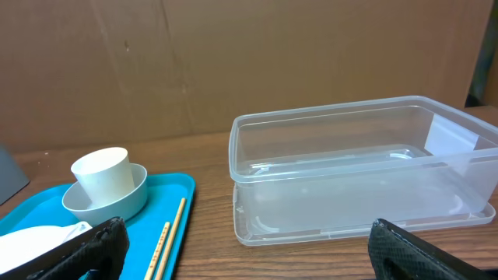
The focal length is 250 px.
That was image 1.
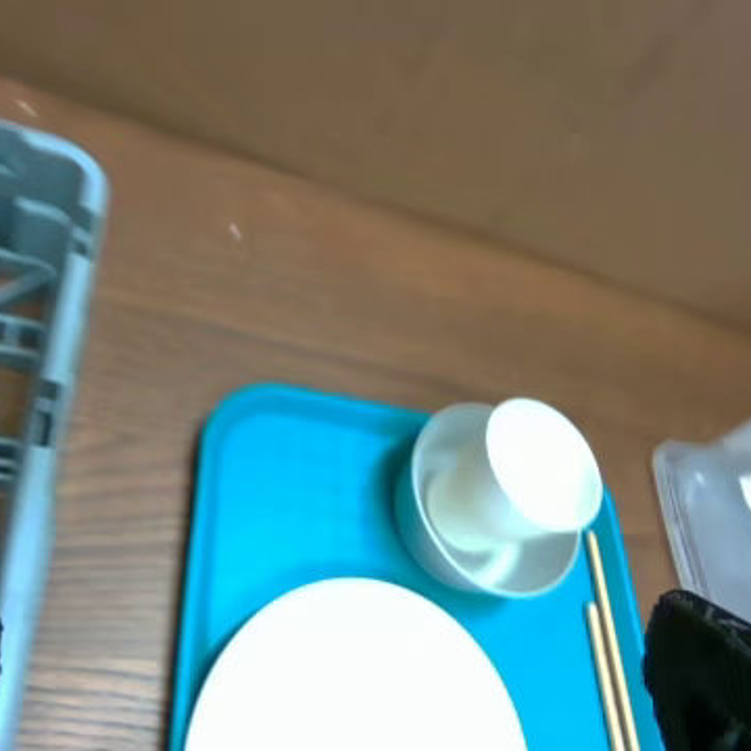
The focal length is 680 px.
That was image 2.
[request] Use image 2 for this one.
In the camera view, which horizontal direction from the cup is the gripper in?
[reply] left
